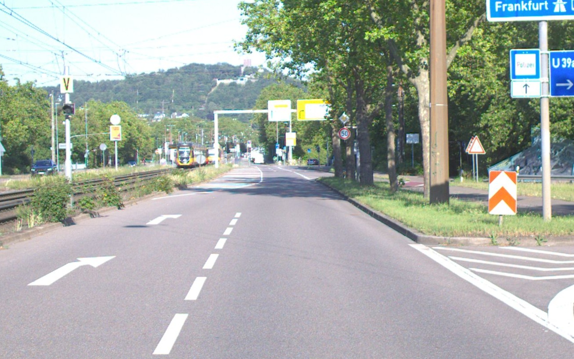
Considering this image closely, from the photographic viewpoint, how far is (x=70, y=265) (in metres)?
21.6

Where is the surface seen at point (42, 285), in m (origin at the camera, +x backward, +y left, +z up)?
(-18.00, 2.88, -1.24)

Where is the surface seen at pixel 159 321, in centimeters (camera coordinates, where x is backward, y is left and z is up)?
(-1427, 119, -132)

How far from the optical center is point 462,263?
73.1 feet

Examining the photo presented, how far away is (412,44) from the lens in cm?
4773

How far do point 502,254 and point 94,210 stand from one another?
14.5 meters

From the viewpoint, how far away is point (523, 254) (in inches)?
963

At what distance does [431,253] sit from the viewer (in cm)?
2458

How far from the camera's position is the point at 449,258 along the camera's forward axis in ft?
77.5

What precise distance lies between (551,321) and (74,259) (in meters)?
9.68

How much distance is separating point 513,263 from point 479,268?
95 cm

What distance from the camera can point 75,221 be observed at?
32.2 m

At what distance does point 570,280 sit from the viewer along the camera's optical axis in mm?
19736

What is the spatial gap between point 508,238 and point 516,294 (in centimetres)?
859

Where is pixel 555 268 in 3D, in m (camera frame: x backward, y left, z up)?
(-21.38, -3.77, -1.24)

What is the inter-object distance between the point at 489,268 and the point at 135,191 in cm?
2302

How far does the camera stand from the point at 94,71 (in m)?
36.4

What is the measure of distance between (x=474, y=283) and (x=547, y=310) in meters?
3.19
